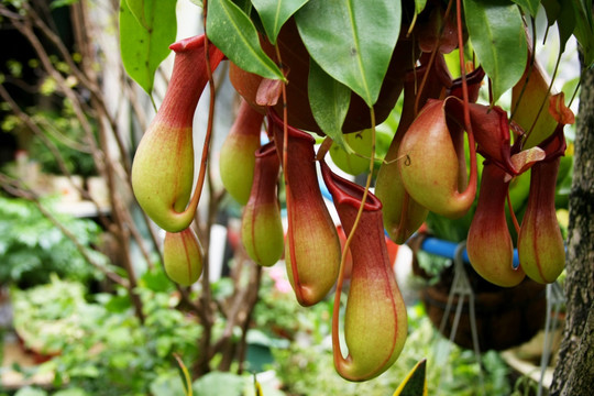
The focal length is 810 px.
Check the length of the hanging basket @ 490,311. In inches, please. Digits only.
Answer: 8
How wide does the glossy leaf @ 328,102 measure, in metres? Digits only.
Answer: 0.04
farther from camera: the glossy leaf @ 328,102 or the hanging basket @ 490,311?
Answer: hanging basket
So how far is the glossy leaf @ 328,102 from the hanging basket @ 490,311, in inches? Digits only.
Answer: 30
